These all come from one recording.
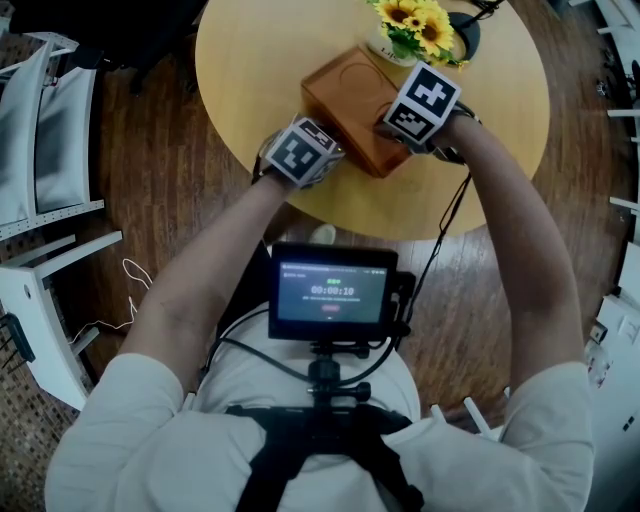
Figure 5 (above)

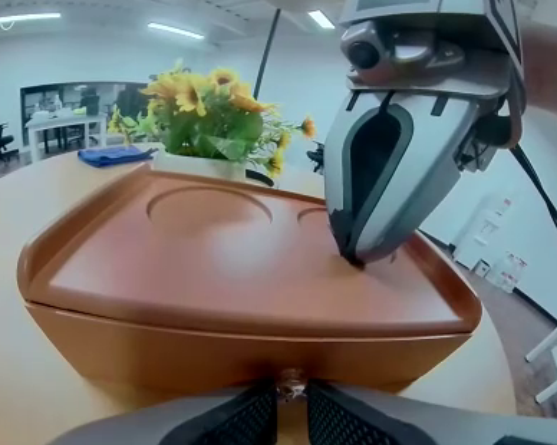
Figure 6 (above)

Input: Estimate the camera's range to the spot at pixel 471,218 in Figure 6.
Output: 2.38 m
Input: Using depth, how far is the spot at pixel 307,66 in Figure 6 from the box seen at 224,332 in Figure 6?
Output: 4.34 m
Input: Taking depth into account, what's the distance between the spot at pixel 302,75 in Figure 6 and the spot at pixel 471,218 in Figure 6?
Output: 3.51 m
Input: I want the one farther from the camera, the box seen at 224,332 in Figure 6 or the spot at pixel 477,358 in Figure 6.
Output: the spot at pixel 477,358 in Figure 6
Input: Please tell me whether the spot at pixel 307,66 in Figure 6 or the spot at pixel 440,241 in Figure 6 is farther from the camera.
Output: the spot at pixel 307,66 in Figure 6
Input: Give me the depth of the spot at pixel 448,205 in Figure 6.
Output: 2.54 m
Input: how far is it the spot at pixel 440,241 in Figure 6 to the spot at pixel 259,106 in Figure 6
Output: 3.42 m
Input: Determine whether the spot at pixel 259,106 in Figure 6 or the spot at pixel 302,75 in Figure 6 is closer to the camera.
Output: the spot at pixel 259,106 in Figure 6
